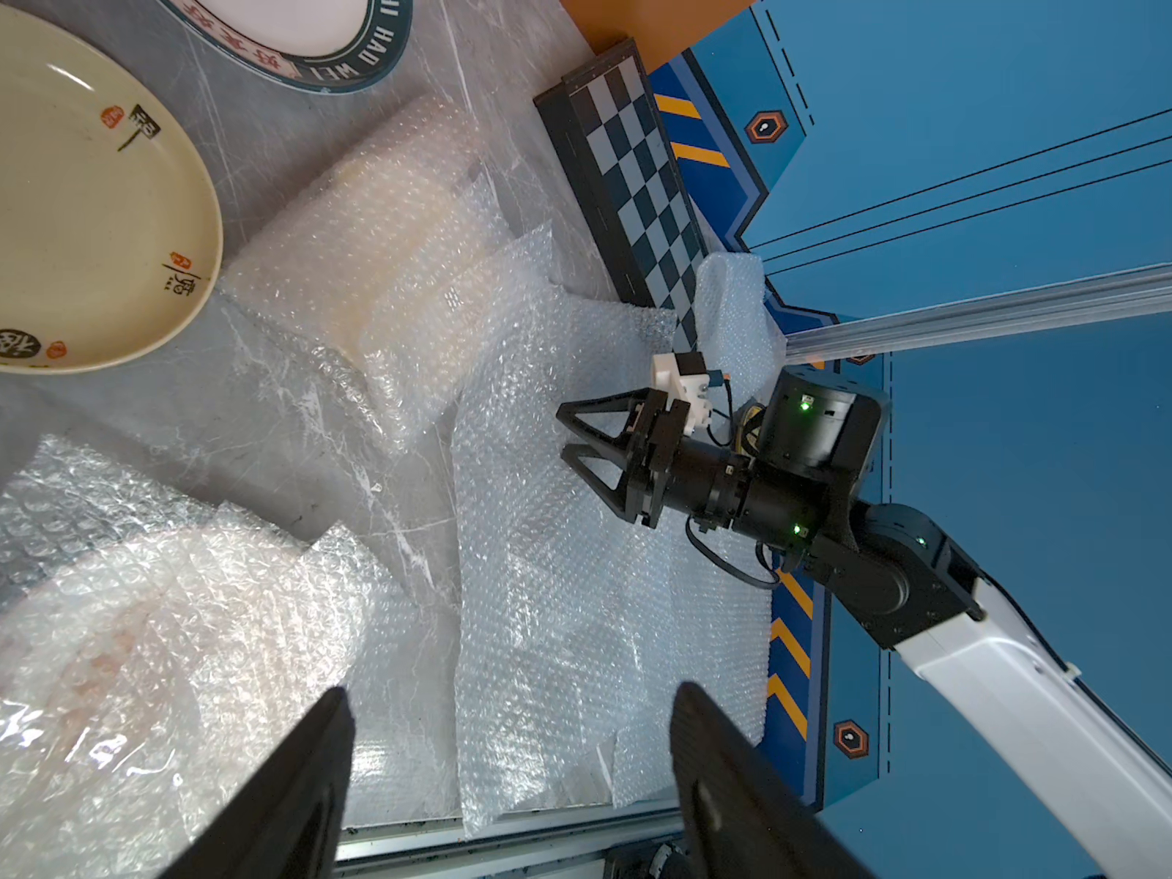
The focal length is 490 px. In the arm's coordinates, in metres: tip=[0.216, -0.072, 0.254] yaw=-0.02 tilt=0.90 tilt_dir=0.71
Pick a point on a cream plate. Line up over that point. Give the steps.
Cream plate: at (4, 190)
Where the gripper would land: (226, 565)
Offset right in the image: about -0.089 m
Offset up in the image: about 0.163 m
Image right, in the arm's axes = (cos(yaw), sin(yaw)) = (cos(-0.02), sin(-0.02)) = (1.000, -0.020)
Image up, in the arm's axes = (-sin(yaw), cos(yaw)) = (0.020, 1.000)
Move = offset right * image right + offset up * image up = -0.089 * (1.000, -0.020) + 0.163 * (0.020, 1.000) = (-0.086, 0.165) m
Target = tip + move = (0.216, -0.072) + (-0.086, 0.165) = (0.130, 0.093) m
Length of the move = sqrt((-0.086)^2 + 0.165^2) = 0.186 m
Lined up before the move (within 0.02 m)? 0.186 >= 0.02, so no
